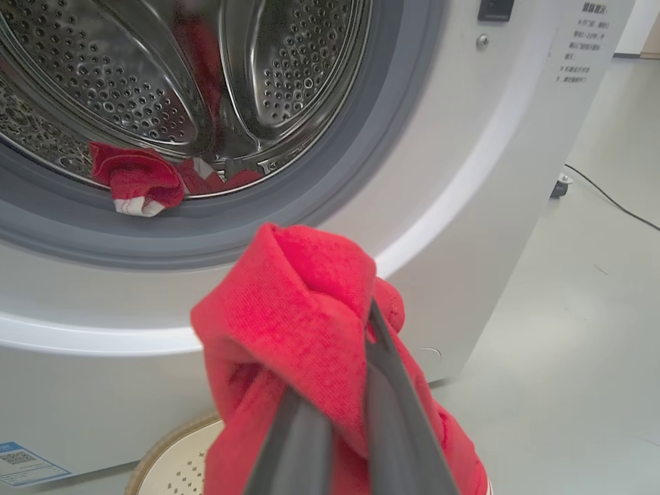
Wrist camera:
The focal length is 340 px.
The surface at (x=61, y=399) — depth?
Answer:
The camera is 27.2cm from the surface at (x=61, y=399).
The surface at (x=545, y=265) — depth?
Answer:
The camera is 70.3cm from the surface at (x=545, y=265).
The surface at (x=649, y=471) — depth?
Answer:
The camera is 38.0cm from the surface at (x=649, y=471).
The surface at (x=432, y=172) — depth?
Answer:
The camera is 24.8cm from the surface at (x=432, y=172).
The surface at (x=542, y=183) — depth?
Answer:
The camera is 26.3cm from the surface at (x=542, y=183).
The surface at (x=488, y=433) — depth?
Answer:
The camera is 42.8cm from the surface at (x=488, y=433).
